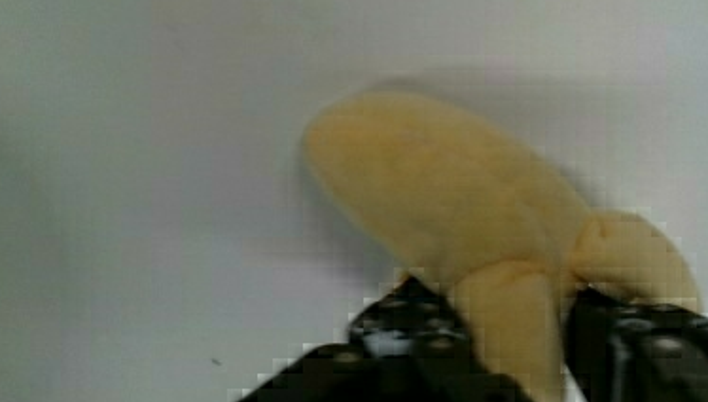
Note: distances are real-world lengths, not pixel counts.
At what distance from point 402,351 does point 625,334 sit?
49mm

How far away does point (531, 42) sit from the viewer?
0.17 m

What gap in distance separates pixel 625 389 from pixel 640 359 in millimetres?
10

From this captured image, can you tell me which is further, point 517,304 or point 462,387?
point 517,304

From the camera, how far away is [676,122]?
0.17 m

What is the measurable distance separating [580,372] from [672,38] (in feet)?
0.33

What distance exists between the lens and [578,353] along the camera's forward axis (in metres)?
0.15

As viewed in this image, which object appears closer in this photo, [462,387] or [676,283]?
[462,387]

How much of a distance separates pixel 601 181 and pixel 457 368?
3.87 inches

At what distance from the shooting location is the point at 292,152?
0.594 feet

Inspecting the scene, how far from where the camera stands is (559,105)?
0.17 metres

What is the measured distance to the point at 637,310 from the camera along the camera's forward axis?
13.0cm

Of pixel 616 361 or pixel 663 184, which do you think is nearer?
pixel 616 361

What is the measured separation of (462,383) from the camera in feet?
0.29

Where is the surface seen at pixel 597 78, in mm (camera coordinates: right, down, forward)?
(72, -36, 170)

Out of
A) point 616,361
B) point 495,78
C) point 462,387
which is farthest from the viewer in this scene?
point 495,78

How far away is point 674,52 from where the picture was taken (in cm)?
16.7

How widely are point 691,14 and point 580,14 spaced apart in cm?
3.2

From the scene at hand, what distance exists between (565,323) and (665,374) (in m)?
0.04

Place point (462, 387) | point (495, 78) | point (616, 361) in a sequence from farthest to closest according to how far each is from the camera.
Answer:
point (495, 78) → point (616, 361) → point (462, 387)

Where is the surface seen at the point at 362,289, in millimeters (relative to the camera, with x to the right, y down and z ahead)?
(3, 28, 184)

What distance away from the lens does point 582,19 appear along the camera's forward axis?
16.8 cm

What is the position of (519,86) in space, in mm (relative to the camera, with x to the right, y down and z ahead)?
(50, -34, 172)
